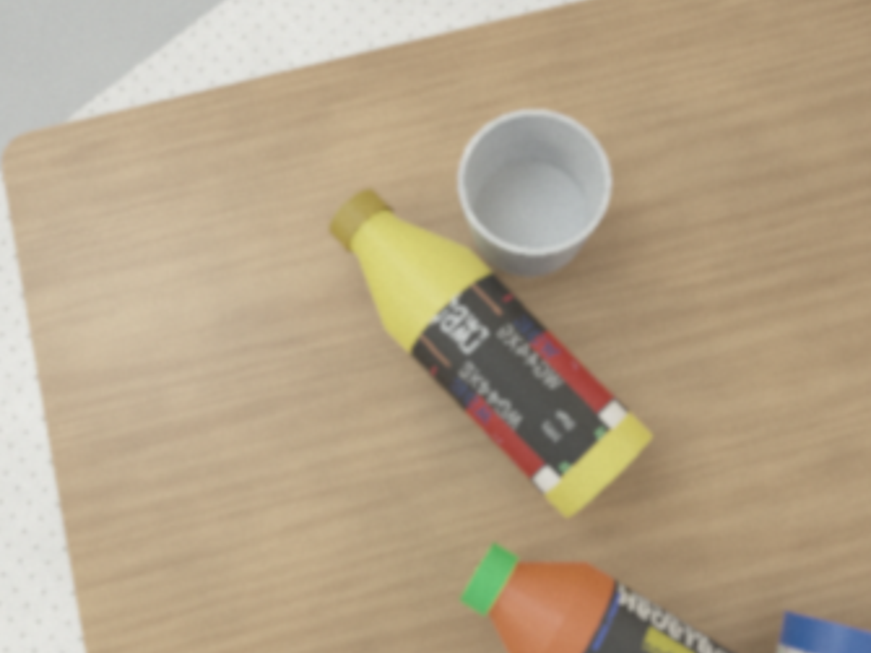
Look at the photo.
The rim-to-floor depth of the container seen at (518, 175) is 1.7 inches.
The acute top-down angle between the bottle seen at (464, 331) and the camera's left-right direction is 47°.
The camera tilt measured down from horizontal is 76°.
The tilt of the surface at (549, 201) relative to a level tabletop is 0°.
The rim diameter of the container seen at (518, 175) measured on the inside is 2.6 inches.
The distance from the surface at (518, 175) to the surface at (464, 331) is 4.2 inches.
